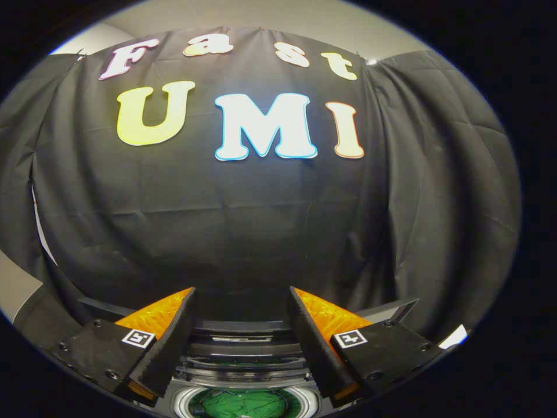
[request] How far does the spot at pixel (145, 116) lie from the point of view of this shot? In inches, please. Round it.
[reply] 20in
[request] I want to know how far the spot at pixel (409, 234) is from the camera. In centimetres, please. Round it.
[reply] 62cm
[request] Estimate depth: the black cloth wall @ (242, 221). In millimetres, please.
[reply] 666mm
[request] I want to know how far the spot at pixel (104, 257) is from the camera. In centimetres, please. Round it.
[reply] 52cm
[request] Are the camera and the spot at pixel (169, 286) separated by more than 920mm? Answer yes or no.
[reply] No
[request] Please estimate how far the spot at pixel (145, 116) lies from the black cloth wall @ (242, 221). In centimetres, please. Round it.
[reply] 61cm
